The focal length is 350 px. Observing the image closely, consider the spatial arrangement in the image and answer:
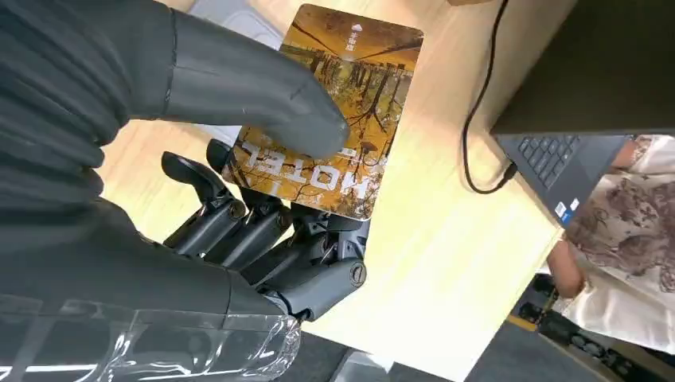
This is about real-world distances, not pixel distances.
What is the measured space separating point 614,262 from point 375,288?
0.659 meters

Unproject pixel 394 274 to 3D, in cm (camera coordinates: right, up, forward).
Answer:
(6.5, -9.3, 39.4)

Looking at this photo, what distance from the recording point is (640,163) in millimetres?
776

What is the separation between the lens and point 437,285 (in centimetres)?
43.7

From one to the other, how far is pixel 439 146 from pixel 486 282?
239 mm

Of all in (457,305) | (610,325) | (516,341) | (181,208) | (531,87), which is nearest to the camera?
(181,208)

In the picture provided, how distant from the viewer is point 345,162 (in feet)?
0.398

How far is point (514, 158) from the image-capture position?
401mm

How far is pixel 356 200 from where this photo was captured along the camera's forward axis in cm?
11.9

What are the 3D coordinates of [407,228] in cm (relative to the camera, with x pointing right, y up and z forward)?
(7.7, -3.9, 38.0)

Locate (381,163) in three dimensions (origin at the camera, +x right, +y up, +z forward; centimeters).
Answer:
(1.5, 1.1, 12.1)

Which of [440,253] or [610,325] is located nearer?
[440,253]

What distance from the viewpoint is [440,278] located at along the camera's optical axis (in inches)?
17.16

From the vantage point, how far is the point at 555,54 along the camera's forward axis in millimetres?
362

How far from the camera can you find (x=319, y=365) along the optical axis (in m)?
1.360

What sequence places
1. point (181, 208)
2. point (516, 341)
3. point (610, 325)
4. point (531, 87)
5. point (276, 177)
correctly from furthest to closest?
1. point (516, 341)
2. point (610, 325)
3. point (531, 87)
4. point (181, 208)
5. point (276, 177)

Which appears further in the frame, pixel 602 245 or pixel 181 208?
pixel 602 245

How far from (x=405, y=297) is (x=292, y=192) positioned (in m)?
0.335

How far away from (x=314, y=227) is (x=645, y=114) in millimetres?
246

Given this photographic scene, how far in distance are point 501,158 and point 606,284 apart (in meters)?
0.580

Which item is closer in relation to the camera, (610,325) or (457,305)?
(457,305)

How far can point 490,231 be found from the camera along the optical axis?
45.3 centimetres

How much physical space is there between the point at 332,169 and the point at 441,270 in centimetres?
35.3
